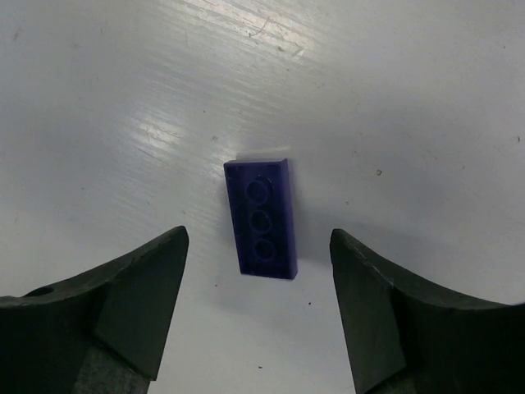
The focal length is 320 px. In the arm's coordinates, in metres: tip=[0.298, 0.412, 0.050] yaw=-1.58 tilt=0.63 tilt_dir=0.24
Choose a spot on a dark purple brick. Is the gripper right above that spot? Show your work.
Dark purple brick: at (262, 217)
Going straight down, the gripper lands at: (264, 222)
Gap right in the picture ≈ -0.001 m
Gap up in the picture ≈ 0.002 m
Picture right, in the arm's axes = (cos(yaw), sin(yaw)) = (cos(-1.58), sin(-1.58)) = (-0.009, -1.000)
Picture up, in the arm's axes = (-sin(yaw), cos(yaw)) = (1.000, -0.009)
Move = gap right · picture right + gap up · picture up = -0.001 · (-0.009, -1.000) + 0.002 · (1.000, -0.009) = (0.002, 0.001) m
Target = tip + move = (0.298, 0.412) + (0.002, 0.001) = (0.300, 0.413) m
Distance to move = √(0.002² + 0.001²) = 0.002 m
Lined up (within 0.02 m)? 0.002 < 0.02, so yes
